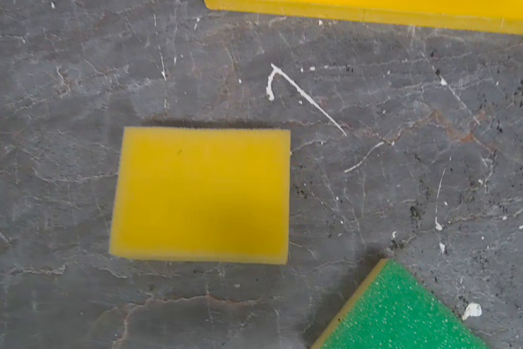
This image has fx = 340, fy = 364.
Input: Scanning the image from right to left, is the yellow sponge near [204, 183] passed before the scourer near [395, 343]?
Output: no
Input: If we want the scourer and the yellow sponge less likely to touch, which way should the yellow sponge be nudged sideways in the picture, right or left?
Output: left
